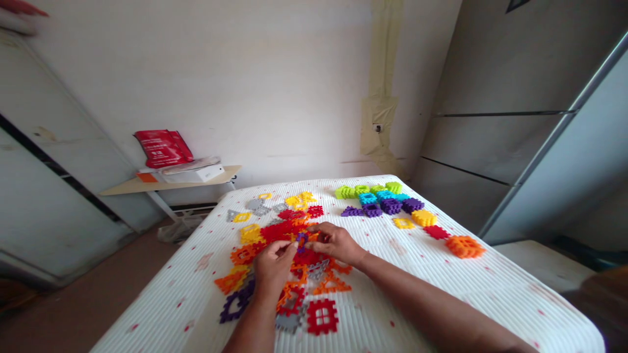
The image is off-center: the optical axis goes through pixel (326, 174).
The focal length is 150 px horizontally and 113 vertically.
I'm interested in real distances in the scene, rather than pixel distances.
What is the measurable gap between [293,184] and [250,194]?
0.200 m

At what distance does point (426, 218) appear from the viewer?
448 mm

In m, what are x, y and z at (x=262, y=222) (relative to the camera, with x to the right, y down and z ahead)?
(-0.216, 0.216, 0.524)

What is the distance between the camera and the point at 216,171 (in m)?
1.170

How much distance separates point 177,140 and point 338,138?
1279mm

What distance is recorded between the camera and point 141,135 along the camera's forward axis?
1064mm

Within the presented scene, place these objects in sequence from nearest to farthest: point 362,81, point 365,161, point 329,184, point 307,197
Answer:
point 307,197 → point 329,184 → point 362,81 → point 365,161

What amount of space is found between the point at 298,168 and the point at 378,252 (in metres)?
1.277

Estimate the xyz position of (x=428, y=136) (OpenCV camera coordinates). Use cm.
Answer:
(66.3, -32.4, 100.1)

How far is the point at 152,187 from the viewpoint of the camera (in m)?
1.204

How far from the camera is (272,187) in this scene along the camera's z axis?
752 mm

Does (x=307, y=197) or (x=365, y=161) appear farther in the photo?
(x=365, y=161)

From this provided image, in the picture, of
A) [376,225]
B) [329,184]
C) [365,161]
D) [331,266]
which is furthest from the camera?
[365,161]

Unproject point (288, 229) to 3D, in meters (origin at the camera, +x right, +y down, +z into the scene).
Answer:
(-0.113, 0.219, 0.464)

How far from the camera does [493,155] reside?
680mm

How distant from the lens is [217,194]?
158.9 centimetres

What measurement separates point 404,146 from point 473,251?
1264mm

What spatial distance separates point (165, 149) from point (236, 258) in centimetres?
133.2

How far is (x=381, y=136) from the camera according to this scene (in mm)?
1340

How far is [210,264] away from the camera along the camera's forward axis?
385 mm

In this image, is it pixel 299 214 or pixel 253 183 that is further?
pixel 253 183

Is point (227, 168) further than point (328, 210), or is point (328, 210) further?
point (227, 168)

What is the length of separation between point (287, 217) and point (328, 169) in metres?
1.073
